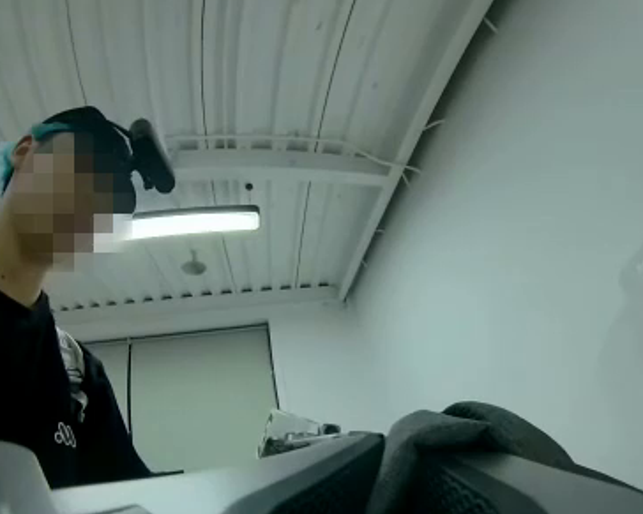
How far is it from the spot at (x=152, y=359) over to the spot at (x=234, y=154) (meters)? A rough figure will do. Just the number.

2.6

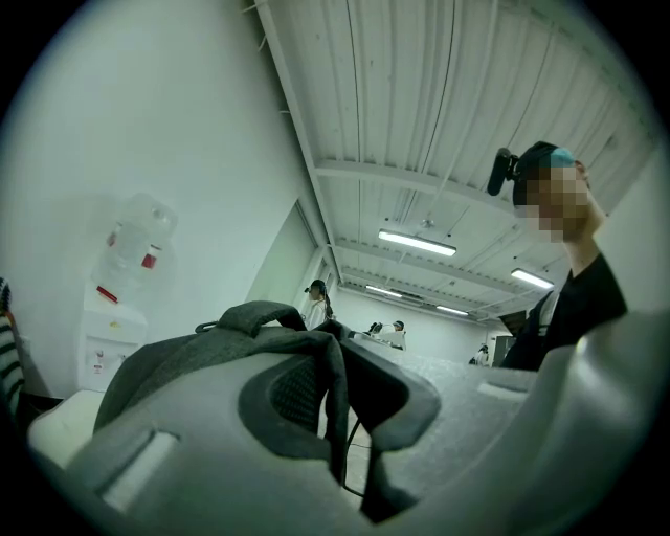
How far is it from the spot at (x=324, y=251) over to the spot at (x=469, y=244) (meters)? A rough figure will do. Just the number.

2.9

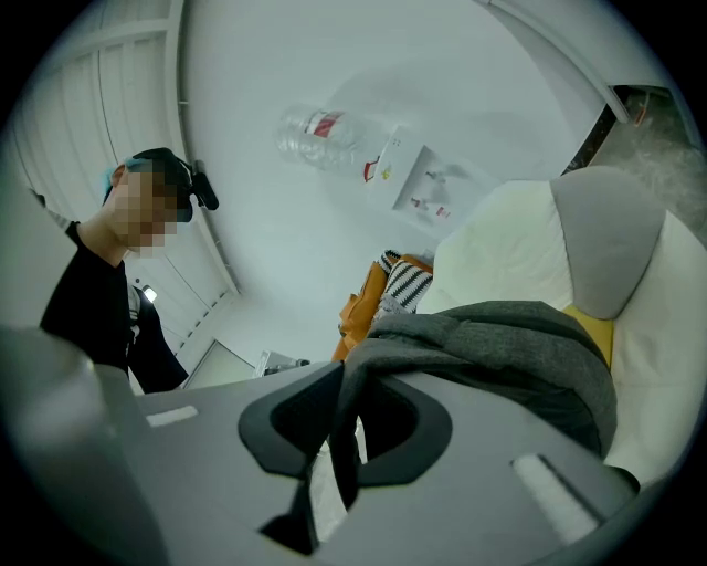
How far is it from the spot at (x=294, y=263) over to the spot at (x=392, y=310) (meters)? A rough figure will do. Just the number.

1.2

